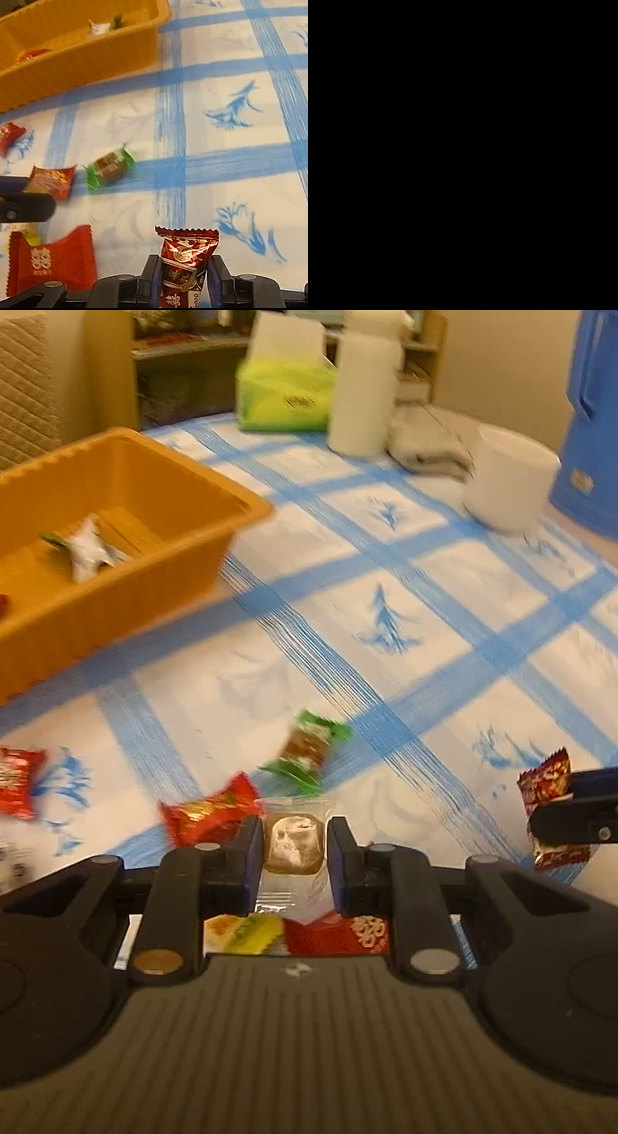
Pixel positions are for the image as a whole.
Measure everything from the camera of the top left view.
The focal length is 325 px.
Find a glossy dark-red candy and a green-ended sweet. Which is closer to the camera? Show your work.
Glossy dark-red candy: at (186, 273), depth: about 14.1 cm
Green-ended sweet: at (109, 166), depth: about 25.1 cm
Compare the depths: 14.1 < 25.1
Closer: glossy dark-red candy
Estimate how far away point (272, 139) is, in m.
0.253
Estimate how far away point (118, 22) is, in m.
0.392
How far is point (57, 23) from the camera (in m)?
0.427
